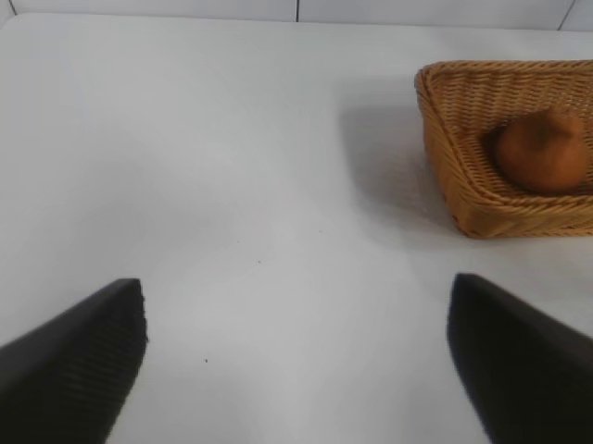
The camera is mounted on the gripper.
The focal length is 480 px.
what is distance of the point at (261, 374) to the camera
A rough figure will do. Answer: about 14 in
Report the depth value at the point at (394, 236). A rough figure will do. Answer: about 17 in
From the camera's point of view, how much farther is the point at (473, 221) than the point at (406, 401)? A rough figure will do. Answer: about 3 in
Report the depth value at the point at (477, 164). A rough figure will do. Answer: about 20 in
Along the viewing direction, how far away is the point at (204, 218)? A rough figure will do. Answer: about 17 in
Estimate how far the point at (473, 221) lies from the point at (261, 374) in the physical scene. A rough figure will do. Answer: about 8 in
